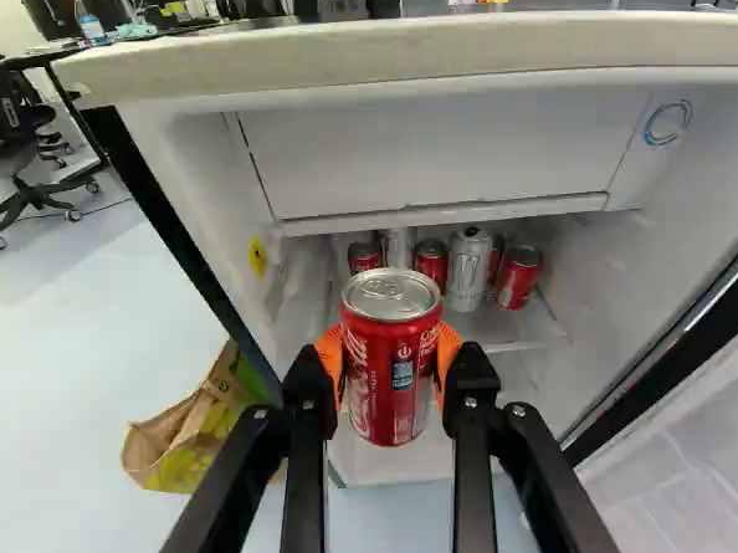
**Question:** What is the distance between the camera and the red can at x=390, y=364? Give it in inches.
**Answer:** It's roughly 6 in from the lens.

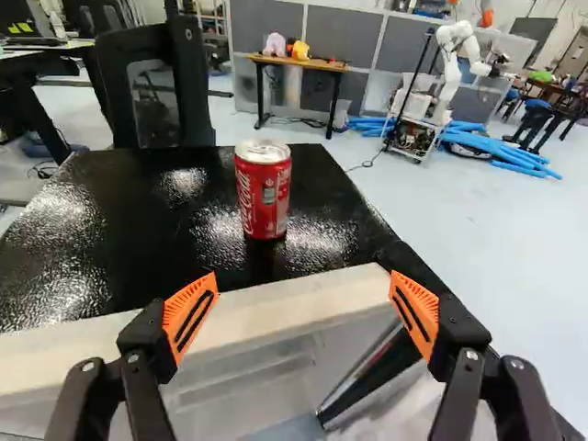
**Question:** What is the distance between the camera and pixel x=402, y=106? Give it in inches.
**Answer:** It's roughly 87 in from the lens.

